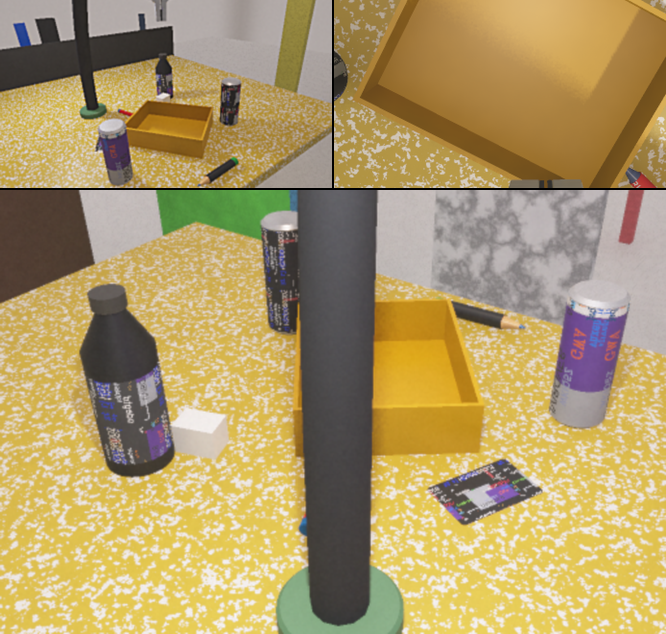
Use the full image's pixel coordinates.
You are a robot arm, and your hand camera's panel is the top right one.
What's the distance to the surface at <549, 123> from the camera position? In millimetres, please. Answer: The depth is 473mm.
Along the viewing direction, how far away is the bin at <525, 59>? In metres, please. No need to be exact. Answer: Its depth is about 0.46m.
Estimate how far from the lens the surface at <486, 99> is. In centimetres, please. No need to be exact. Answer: I'd say 47cm.
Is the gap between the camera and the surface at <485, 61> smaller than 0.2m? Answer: No.
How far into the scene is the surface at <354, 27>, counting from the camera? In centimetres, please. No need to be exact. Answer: 47cm from the camera.
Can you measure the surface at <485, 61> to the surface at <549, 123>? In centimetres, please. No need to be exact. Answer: 8cm or so.
